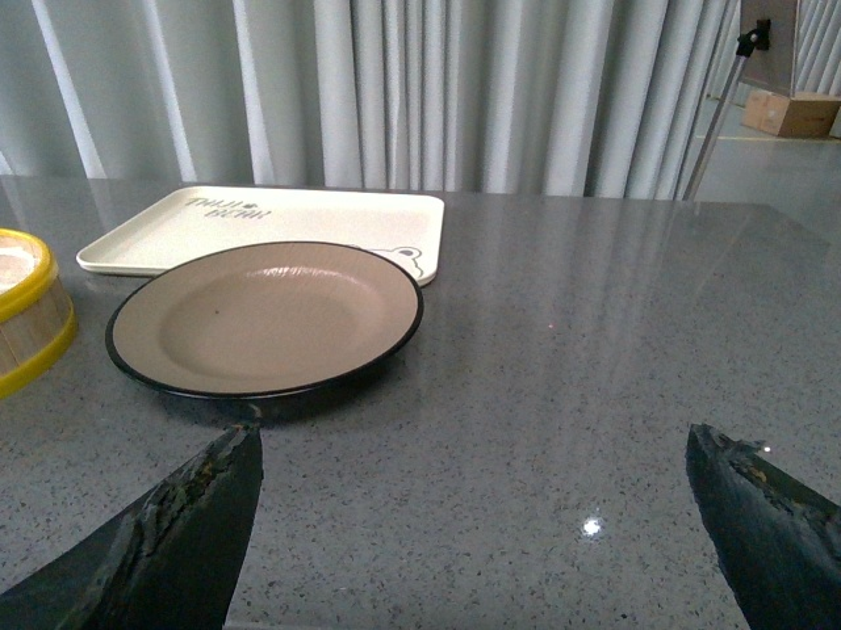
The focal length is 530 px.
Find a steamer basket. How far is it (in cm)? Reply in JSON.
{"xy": [36, 307], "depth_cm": 37.6}
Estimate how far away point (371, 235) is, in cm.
62.6
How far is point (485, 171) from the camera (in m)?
0.81
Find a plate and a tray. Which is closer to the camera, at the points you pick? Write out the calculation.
Plate: pixel (264, 320), depth ≈ 41.9 cm
Tray: pixel (197, 222), depth ≈ 65.7 cm
Compare the depths: 41.9 < 65.7
Answer: plate
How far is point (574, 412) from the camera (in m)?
0.36
